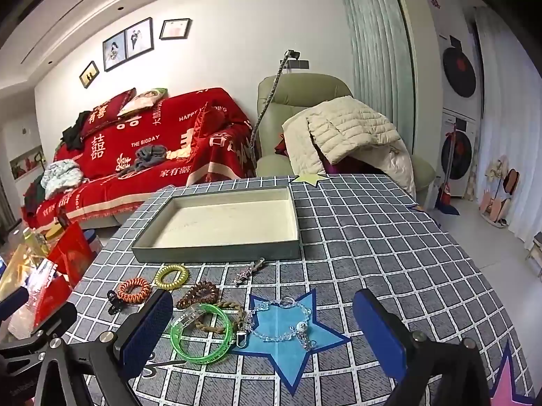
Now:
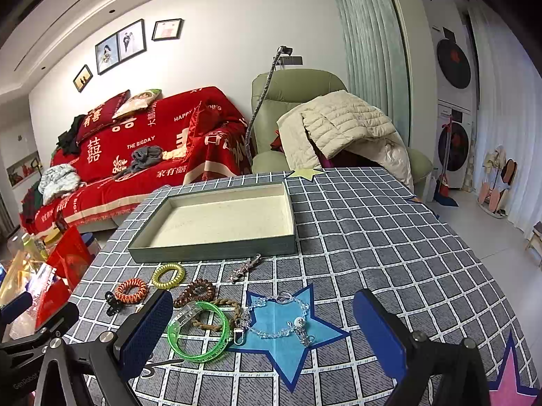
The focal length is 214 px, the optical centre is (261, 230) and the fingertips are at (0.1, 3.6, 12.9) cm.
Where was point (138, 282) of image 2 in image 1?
[141, 281]
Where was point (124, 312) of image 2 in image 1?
[125, 311]
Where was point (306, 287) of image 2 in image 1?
[308, 292]
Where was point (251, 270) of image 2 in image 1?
[255, 274]
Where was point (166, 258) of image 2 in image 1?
[169, 258]
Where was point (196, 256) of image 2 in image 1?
[200, 258]
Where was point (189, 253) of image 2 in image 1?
[193, 255]
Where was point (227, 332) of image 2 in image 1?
[230, 335]
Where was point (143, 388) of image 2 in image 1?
[144, 388]
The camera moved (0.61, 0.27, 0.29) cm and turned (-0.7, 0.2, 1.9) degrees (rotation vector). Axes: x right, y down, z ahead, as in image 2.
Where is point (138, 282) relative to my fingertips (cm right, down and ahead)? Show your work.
In image 1: (141, 281)
Lens distortion: too large to triangulate
Estimated depth ≈ 29.3 cm
Right of the camera ≈ -19.7 cm
Down from the camera ≈ 8.2 cm
From the fingertips = (right, down, depth) - fingertips = (-19.7, 8.2, 29.3) - (0.1, 3.6, 12.9) = (-19.8, 4.6, 16.4) cm
Would closing now pinch that exact spot? no
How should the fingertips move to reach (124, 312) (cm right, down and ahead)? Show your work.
In image 1: (125, 311)
Lens distortion: too large to triangulate
Estimated depth ≈ 25.4 cm
Right of the camera ≈ -20.6 cm
Down from the camera ≈ 12.3 cm
From the fingertips = (right, down, depth) - fingertips = (-20.6, 12.3, 25.4) - (0.1, 3.6, 12.9) = (-20.7, 8.7, 12.5) cm
Would closing now pinch that exact spot? no
